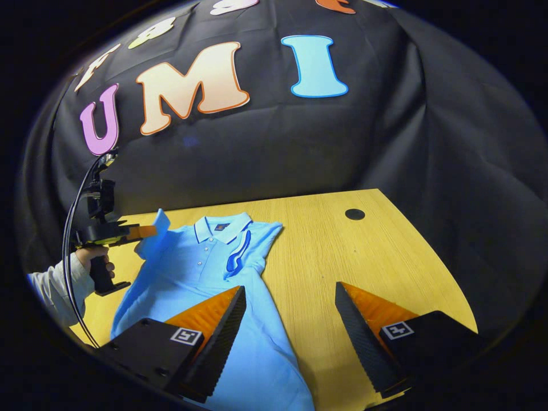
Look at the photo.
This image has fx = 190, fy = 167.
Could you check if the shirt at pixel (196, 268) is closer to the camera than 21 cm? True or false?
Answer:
false
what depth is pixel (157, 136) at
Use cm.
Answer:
43.9 cm
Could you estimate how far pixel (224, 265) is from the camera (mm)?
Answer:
345 mm
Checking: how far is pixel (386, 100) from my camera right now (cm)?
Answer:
40.8 cm
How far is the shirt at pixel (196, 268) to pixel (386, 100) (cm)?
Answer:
75.3 cm
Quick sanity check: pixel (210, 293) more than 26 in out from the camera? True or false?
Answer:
false
